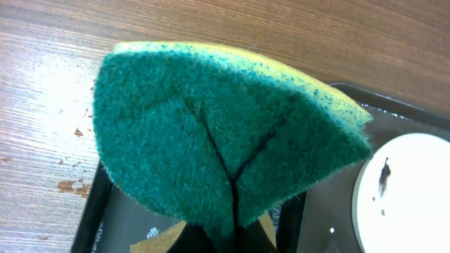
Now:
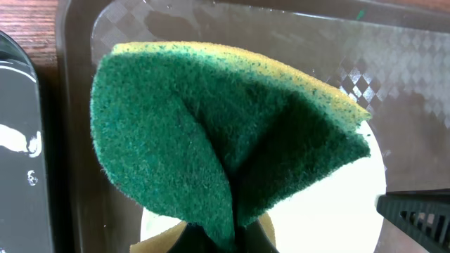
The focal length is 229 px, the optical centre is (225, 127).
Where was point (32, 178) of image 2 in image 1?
hidden
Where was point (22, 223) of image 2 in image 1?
hidden
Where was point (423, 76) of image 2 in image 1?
out of view
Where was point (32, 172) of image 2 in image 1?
hidden
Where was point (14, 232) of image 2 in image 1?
hidden
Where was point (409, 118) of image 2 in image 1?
out of view
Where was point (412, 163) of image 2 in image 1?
out of view
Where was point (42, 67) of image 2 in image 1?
hidden
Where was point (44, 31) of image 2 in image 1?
hidden
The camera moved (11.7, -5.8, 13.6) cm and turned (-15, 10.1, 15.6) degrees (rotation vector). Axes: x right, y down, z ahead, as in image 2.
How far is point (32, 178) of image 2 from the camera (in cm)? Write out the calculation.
Same point in image 1: hidden, so can't triangulate
Depth ≈ 12.5 cm
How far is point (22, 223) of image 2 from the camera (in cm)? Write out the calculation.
Same point in image 1: hidden, so can't triangulate
Depth ≈ 12.4 cm
